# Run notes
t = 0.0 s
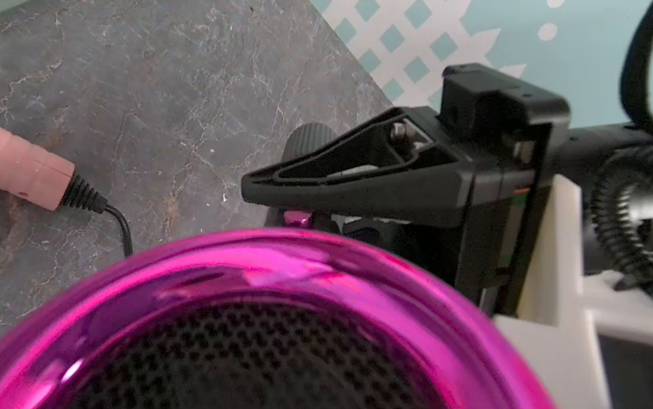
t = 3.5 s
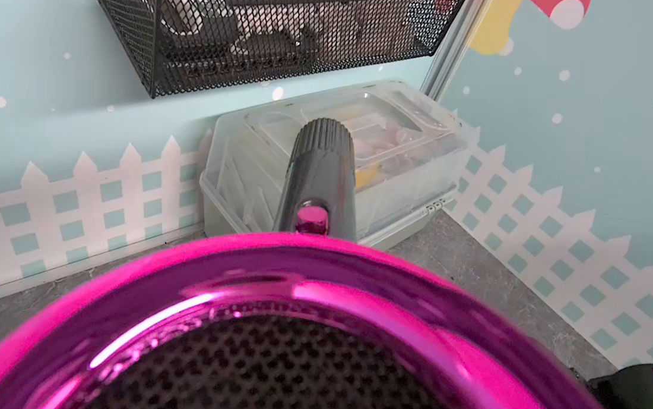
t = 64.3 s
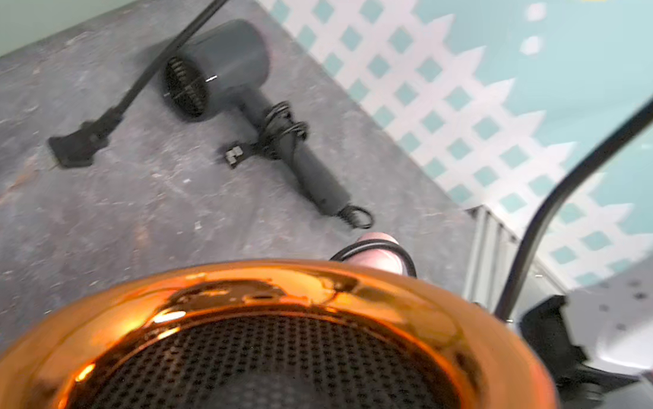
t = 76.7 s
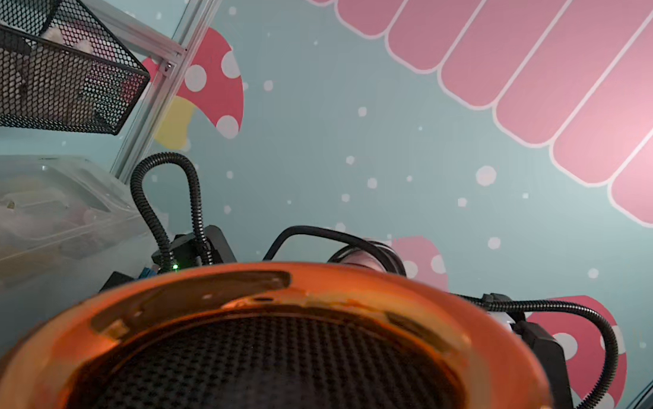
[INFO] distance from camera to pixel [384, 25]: 72.6 centimetres
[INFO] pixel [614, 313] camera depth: 71.5 centimetres
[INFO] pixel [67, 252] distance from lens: 42.0 centimetres
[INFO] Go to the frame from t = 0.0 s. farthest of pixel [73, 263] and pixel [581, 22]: Pixel [581, 22]
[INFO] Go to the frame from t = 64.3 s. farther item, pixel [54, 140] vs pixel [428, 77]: Pixel [428, 77]
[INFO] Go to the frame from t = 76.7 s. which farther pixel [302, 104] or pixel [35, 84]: Pixel [302, 104]
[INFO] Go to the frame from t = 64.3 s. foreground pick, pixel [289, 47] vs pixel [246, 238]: Pixel [246, 238]
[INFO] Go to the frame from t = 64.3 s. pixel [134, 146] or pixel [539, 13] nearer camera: Pixel [134, 146]
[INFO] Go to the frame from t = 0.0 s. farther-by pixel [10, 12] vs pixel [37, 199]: 5.8 centimetres
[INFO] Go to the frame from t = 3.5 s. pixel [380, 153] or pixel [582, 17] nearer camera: Pixel [380, 153]
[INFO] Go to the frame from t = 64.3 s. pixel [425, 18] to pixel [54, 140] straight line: 51.3 centimetres
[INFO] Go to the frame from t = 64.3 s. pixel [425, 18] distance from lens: 61.6 centimetres
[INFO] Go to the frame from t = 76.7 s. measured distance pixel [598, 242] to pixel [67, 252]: 78.3 centimetres
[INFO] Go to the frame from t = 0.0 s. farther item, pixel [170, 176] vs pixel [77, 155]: Pixel [170, 176]
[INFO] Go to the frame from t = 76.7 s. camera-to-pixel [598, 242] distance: 70.9 centimetres
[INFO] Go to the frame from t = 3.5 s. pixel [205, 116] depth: 56.9 centimetres
